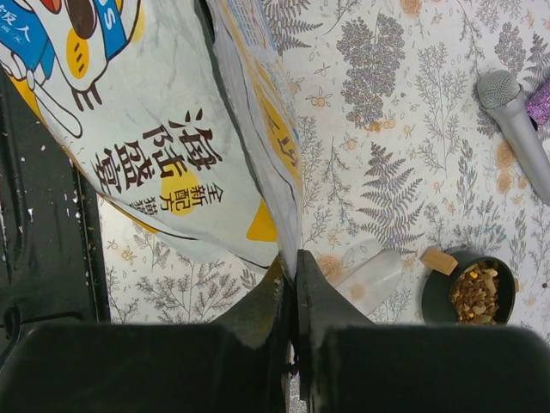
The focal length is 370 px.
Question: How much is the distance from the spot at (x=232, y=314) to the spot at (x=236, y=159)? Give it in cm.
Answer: 8.6 cm

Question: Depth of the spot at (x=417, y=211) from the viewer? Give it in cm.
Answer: 47.3 cm

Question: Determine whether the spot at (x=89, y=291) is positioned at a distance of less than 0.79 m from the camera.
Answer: yes

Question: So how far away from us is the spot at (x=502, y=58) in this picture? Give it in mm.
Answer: 481 mm

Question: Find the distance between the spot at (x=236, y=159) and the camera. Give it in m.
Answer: 0.158 m

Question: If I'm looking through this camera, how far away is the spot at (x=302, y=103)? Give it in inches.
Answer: 15.9 in

